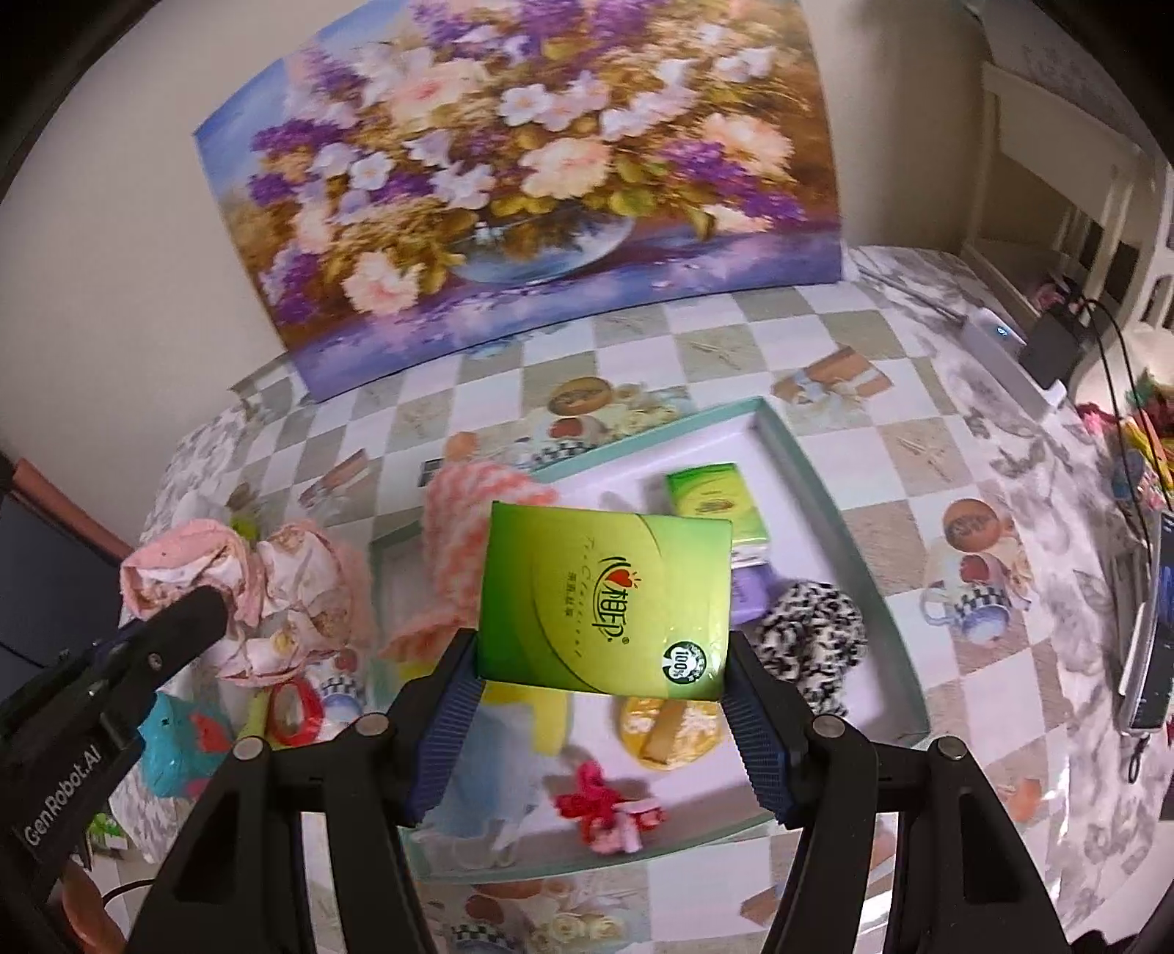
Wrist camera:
Input: Does the black-and-white spotted scrunchie fail to be nearer the camera than the green tissue pack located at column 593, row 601?
Output: Yes.
Input: In which direction, rightward or leftward from the camera, would a sideways sweep of the green tissue pack bring it into contact with the black-and-white spotted scrunchie?
Output: Rightward.
Input: If the green tissue pack started tipping sideways toward the black-and-white spotted scrunchie, which side of the green tissue pack, right or left as the camera sees it, would need a brace?
Output: Right.
Input: With +z pointing forward from the camera, does the black-and-white spotted scrunchie have the greater z coordinate compared with the green tissue pack?
Output: Yes.
